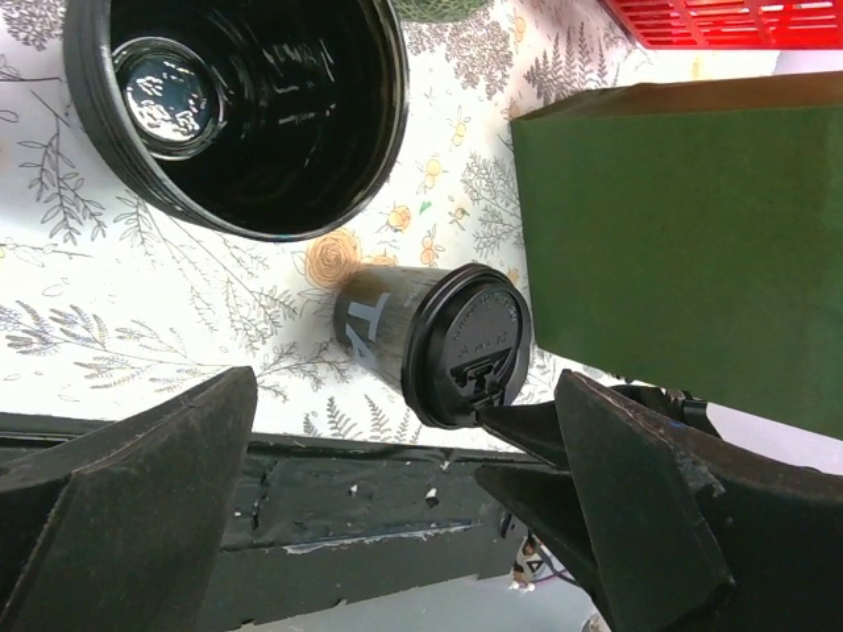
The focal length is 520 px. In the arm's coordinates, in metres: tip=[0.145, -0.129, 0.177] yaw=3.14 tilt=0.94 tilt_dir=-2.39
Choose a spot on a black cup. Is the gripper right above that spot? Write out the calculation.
Black cup: pixel (440, 335)
Going straight down, the gripper lands at: (184, 289)
Gap right in the picture ≈ 0.080 m
Gap up in the picture ≈ -0.018 m
Picture right, in the arm's axes = (cos(yaw), sin(yaw)) = (cos(3.14), sin(3.14)) = (-1.000, 0.002)
Picture up, in the arm's axes = (-sin(yaw), cos(yaw)) = (-0.002, -1.000)
Move = gap right × picture right + gap up × picture up = 0.080 × (-1.000, 0.002) + (-0.018) × (-0.002, -1.000) = (-0.080, 0.018) m
Target = tip + move = (0.145, -0.129) + (-0.080, 0.018) = (0.065, -0.111) m
Distance to move = √((-0.080)² + 0.018²) = 0.082 m
Lined up (within 0.02 m)? 0.082 ≥ 0.02, so no
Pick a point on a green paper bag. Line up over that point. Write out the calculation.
Green paper bag: pixel (682, 203)
Going straight down, the gripper lands at: (184, 289)
Gap right in the picture ≈ 0.254 m
Gap up in the picture ≈ 0.038 m
Picture right, in the arm's axes = (cos(yaw), sin(yaw)) = (cos(3.14), sin(3.14)) = (-1.000, 0.002)
Picture up, in the arm's axes = (-sin(yaw), cos(yaw)) = (-0.002, -1.000)
Move = gap right × picture right + gap up × picture up = 0.254 × (-1.000, 0.002) + 0.038 × (-0.002, -1.000) = (-0.254, -0.037) m
Target = tip + move = (0.145, -0.129) + (-0.254, -0.037) = (-0.109, -0.166) m
Distance to move = √((-0.254)² + (-0.037)²) = 0.257 m
Lined up before the move (within 0.02 m)? 0.257 ≥ 0.02, so no
